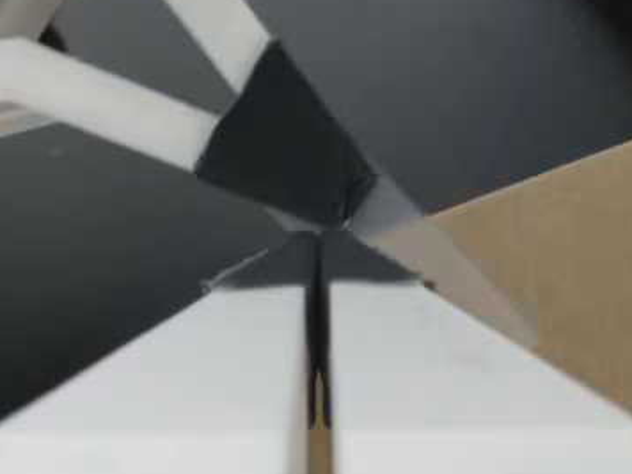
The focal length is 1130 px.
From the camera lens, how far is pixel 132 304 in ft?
1.097

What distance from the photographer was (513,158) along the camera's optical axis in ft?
1.157

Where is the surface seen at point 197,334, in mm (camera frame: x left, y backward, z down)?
(9, -89, 8)

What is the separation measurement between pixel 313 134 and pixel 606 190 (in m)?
0.059

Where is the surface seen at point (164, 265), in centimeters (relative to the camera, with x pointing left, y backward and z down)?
(4.6, -34.3, 0.9)

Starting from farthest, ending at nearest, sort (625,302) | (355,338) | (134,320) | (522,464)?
(134,320)
(625,302)
(355,338)
(522,464)

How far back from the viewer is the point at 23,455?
6.6cm

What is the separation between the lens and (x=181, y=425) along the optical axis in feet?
0.227

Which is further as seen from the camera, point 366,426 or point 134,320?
point 134,320

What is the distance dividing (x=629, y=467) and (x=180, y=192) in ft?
0.991

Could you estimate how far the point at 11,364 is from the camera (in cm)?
32.0

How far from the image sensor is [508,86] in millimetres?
362

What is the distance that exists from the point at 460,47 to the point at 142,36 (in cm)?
10.7

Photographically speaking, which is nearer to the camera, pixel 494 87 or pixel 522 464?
pixel 522 464

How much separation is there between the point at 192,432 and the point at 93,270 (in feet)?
0.912

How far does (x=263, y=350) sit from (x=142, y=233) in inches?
10.59

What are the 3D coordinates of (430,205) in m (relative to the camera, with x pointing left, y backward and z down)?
(-0.035, -0.347, -0.010)

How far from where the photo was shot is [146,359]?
0.273ft

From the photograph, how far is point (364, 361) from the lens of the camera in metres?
0.081

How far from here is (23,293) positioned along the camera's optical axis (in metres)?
0.333

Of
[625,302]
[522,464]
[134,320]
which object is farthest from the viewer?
[134,320]

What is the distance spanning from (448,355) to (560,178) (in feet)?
0.410

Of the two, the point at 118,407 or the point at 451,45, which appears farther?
the point at 451,45
